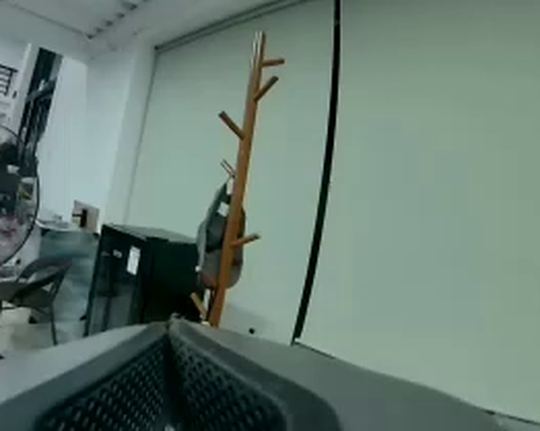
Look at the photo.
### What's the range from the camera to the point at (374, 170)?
Approximately 144.8 centimeters.

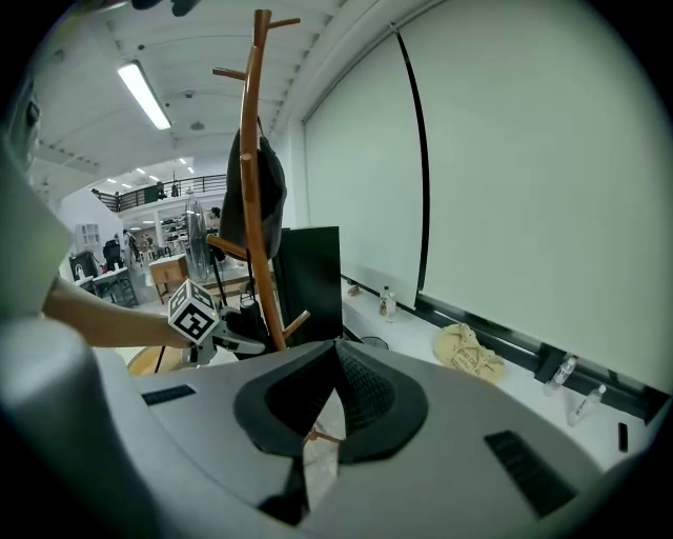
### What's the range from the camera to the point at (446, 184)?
Approximately 65.6 centimeters.

